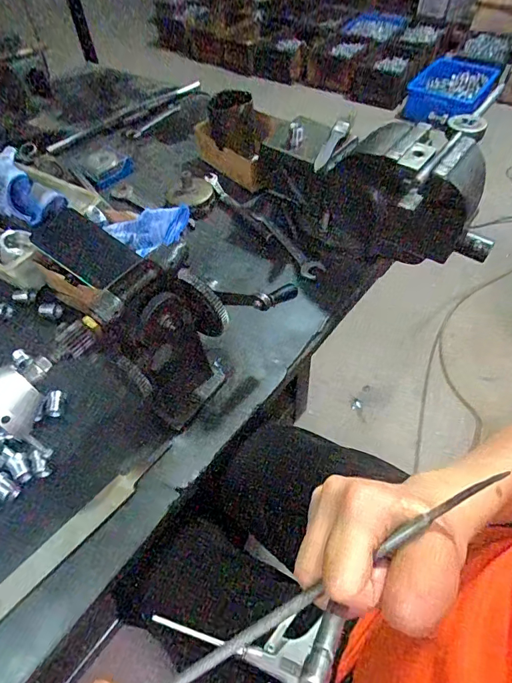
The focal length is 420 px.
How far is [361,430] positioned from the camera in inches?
41.46

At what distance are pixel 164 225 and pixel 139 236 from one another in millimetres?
41

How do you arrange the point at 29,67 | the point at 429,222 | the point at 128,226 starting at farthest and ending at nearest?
the point at 29,67 > the point at 128,226 > the point at 429,222

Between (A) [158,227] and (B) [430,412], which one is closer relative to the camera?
(A) [158,227]

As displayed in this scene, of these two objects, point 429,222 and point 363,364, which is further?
point 363,364

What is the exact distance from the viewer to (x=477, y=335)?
1207 millimetres

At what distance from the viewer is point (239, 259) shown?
60.6 cm

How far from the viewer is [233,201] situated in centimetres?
66.8

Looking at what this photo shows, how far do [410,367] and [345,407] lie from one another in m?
0.23

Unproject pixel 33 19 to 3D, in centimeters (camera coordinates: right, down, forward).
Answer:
(-41.2, -59.7, 76.9)

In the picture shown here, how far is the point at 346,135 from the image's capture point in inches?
22.33

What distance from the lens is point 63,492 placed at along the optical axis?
0.41m

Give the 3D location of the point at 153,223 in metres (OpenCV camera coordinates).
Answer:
(-0.139, -0.160, 0.564)

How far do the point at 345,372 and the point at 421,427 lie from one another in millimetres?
240

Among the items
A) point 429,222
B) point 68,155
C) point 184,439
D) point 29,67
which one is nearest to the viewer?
point 184,439

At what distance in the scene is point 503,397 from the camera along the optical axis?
3.790ft

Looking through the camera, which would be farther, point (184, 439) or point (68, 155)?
point (68, 155)

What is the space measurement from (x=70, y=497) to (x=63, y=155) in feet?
2.03

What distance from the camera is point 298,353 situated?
511 millimetres

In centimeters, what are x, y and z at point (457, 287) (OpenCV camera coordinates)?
(67.3, -18.1, 138.8)

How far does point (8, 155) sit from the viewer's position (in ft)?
2.00

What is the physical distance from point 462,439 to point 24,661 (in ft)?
3.29

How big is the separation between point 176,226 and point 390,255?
0.29 metres
